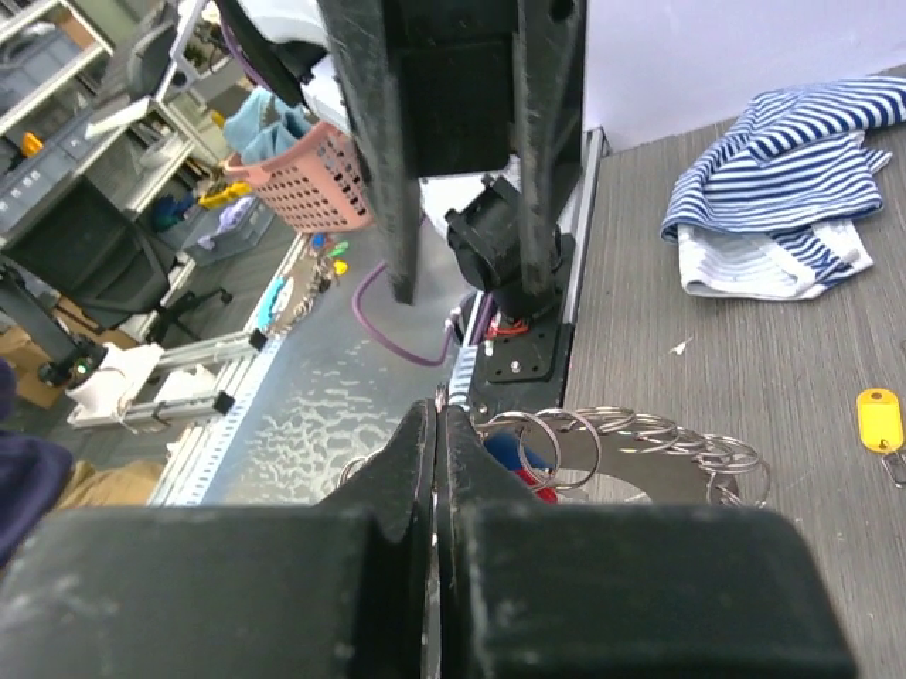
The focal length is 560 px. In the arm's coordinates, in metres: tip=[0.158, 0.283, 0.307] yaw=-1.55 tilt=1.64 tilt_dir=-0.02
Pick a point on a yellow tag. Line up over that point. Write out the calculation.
Yellow tag: at (875, 403)
Spot straight below the gripper: below the picture
Offset right in the picture ≈ 0.179 m
Offset up in the picture ≈ 0.139 m
Picture right, in the arm's axes = (cos(yaw), sin(yaw)) = (cos(-1.55), sin(-1.55)) = (0.021, -1.000)
Picture up, in the arm's axes = (-sin(yaw), cos(yaw)) = (1.000, 0.021)
Move = offset right × picture right + offset up × picture up = 0.179 × (0.021, -1.000) + 0.139 × (1.000, 0.021) = (0.143, -0.176) m
Target = tip + move = (0.158, 0.283) + (0.143, -0.176) = (0.301, 0.107) m
Distance to move = √(0.143² + (-0.176)²) = 0.227 m
Lined up to begin with (within 0.02 m)? 0.227 ≥ 0.02, so no
